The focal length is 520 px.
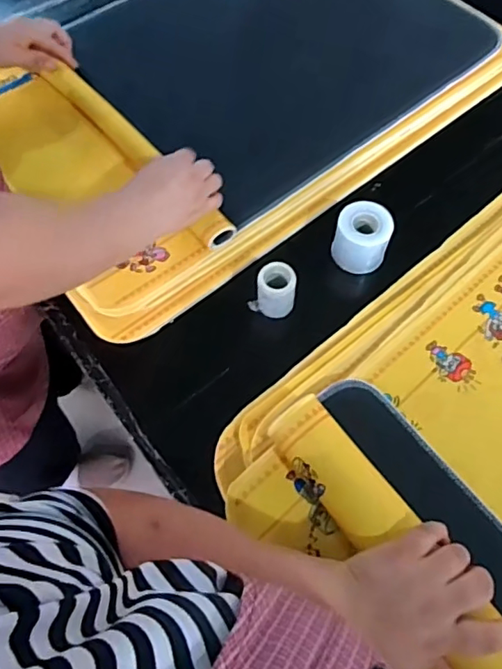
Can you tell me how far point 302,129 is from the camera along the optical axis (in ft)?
3.345

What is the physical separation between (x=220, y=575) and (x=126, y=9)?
935 mm

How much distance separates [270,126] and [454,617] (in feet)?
2.911

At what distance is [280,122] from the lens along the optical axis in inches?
40.13

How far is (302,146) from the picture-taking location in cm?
102.8

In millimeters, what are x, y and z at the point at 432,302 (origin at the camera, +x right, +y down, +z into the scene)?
(220, -42, 618)

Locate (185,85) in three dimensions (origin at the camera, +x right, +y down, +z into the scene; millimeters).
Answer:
(-125, -486, 977)

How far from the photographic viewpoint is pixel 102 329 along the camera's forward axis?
2.030 ft

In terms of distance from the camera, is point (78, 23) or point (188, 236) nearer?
point (188, 236)

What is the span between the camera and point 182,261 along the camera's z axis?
0.653 metres

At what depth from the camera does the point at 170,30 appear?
0.934m

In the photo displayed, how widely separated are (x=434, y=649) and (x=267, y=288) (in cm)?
36.7

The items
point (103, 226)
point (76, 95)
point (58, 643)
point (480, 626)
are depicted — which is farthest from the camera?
point (76, 95)

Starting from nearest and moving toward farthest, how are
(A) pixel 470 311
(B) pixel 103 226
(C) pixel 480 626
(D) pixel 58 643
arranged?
(D) pixel 58 643
(C) pixel 480 626
(B) pixel 103 226
(A) pixel 470 311

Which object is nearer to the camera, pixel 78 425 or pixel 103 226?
pixel 103 226

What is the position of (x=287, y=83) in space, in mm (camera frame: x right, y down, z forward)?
(75, -503, 997)

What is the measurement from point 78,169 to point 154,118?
32.7cm

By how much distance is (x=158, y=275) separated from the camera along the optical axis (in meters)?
0.643

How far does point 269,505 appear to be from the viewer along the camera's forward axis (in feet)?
1.725

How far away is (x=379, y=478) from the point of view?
0.485 m

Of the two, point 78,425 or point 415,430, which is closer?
point 415,430

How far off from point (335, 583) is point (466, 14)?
931 mm

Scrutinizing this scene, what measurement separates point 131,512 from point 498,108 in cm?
79.4
